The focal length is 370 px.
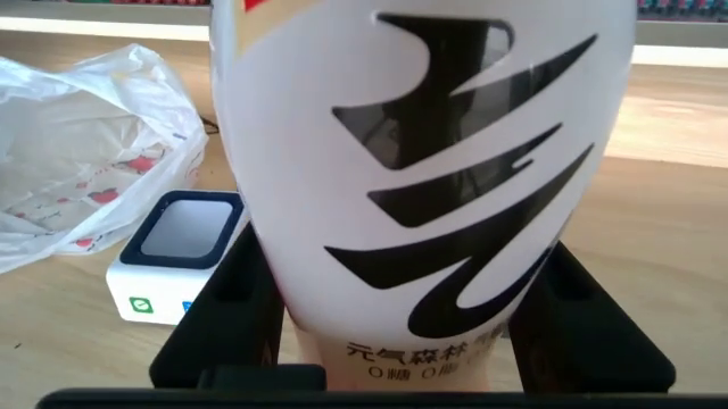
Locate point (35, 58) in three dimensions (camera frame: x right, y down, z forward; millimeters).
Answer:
(-610, -272, 688)

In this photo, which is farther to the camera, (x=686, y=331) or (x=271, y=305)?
(x=686, y=331)

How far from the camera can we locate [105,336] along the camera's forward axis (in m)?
0.290

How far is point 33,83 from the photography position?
0.457 m

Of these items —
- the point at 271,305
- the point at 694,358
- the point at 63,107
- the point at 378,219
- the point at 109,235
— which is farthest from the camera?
the point at 63,107

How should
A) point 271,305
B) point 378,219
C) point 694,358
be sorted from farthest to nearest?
point 694,358 > point 271,305 > point 378,219

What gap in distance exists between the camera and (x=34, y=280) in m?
0.338

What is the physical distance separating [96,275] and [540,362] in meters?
0.387

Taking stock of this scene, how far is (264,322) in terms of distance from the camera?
0.079 meters

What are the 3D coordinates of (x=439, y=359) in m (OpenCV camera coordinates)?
(0.017, 0.035, 0.082)

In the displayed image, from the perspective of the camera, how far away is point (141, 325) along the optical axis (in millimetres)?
299

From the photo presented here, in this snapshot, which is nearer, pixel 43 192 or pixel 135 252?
pixel 135 252

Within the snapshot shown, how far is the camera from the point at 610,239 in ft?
1.209

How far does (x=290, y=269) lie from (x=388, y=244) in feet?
0.076

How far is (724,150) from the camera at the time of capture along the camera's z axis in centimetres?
44.7

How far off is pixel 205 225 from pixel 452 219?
293mm

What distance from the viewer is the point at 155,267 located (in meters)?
0.279

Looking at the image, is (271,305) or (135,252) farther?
(135,252)

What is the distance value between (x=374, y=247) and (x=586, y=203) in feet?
1.394

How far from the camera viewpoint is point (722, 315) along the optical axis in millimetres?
298

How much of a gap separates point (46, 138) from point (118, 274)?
360mm

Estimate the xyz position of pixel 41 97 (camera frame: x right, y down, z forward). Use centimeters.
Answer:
(-41.2, -13.7, 47.3)

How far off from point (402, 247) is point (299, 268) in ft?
0.073
